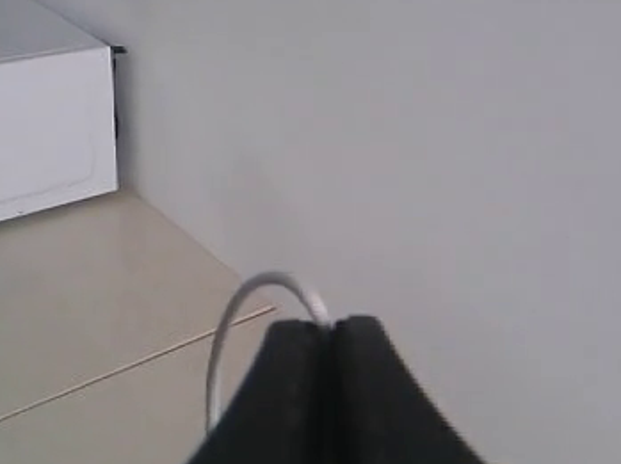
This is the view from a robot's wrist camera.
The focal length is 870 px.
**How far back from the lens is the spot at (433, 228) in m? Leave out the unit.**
0.87

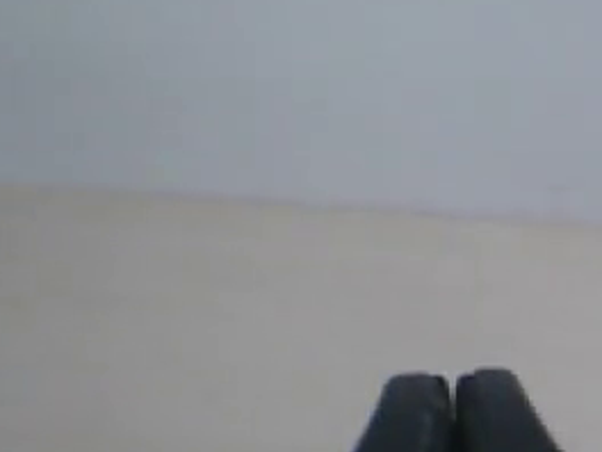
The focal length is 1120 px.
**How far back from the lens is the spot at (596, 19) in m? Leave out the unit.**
0.77

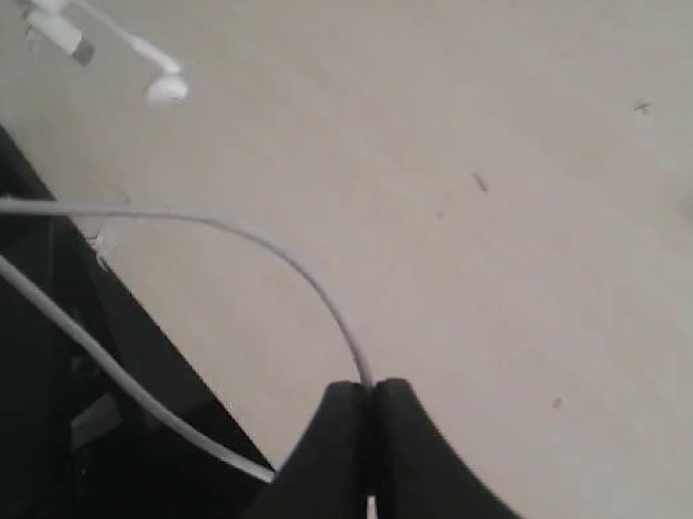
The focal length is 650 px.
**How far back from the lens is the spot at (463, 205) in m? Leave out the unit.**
0.41

